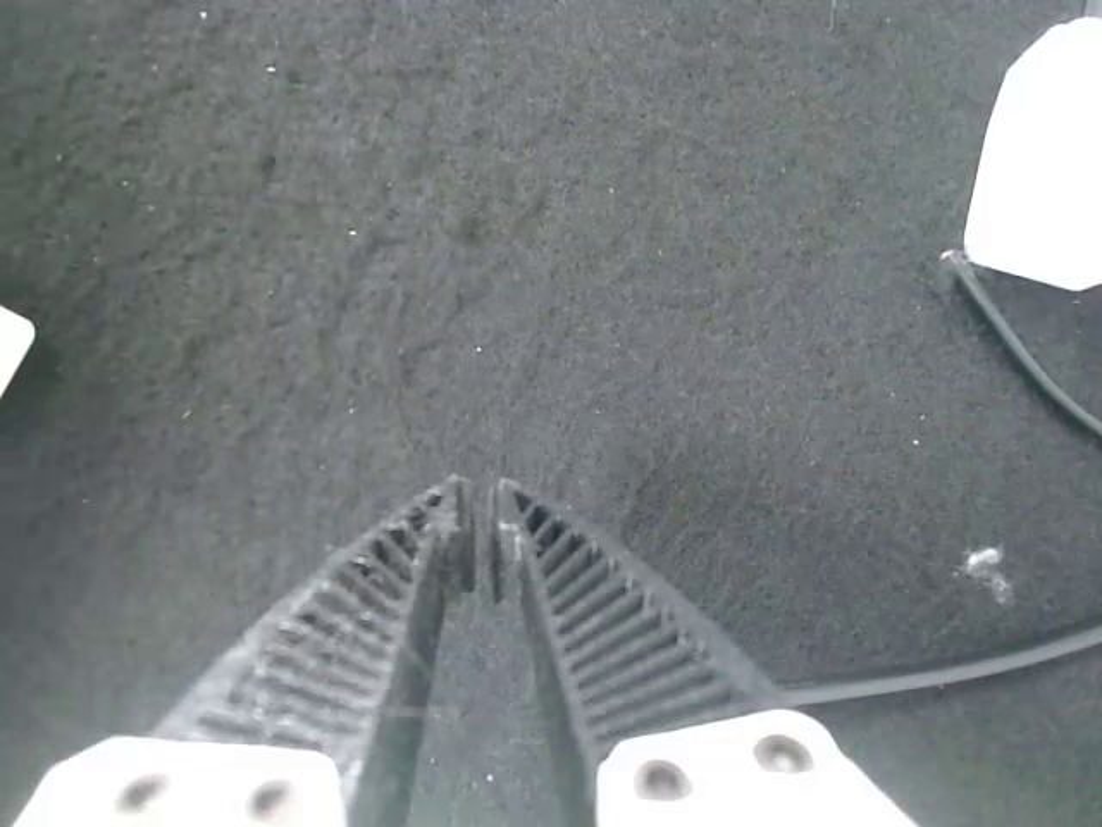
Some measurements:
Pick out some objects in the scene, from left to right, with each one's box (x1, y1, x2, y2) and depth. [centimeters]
1. white plastic object: [14, 737, 346, 827]; 7.4 cm
2. white plastic object: [597, 710, 914, 827]; 7.8 cm
3. black cable: [782, 252, 1102, 708]; 15.7 cm
4. white plastic object: [964, 17, 1102, 291]; 16.5 cm

